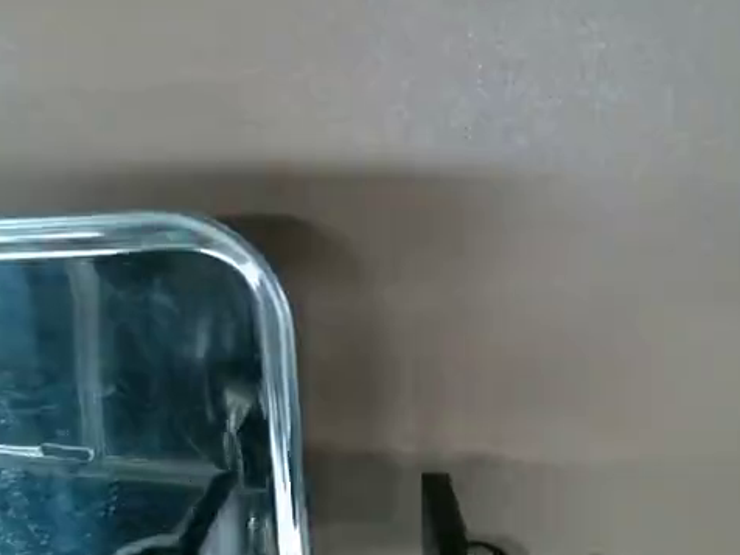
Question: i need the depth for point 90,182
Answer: approximately 5.9 inches

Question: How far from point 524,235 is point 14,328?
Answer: approximately 5.0 inches

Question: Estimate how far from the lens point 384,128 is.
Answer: approximately 5.7 inches

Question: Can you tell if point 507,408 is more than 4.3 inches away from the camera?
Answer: yes

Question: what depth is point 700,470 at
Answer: approximately 6.2 inches

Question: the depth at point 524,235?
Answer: approximately 5.8 inches

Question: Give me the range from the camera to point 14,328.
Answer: approximately 5.7 inches

